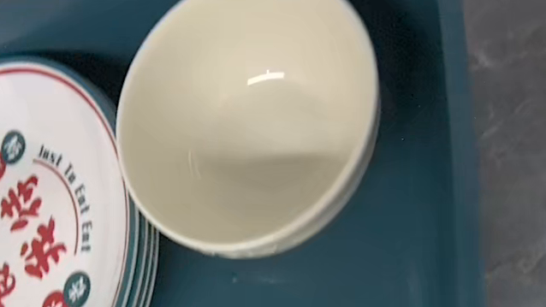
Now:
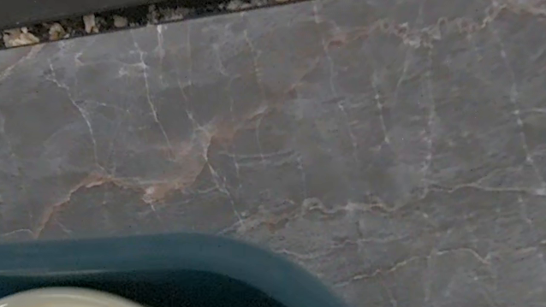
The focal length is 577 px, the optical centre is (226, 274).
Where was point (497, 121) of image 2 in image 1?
out of view
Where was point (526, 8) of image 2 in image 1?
out of view
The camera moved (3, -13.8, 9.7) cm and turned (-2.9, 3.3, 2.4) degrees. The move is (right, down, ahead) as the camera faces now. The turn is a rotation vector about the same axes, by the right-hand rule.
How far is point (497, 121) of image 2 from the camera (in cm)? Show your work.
In image 1: out of view, so can't triangulate
Depth by eye ≈ 17.5 cm
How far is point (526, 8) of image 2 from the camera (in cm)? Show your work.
In image 1: out of view, so can't triangulate
Depth by eye ≈ 17.6 cm
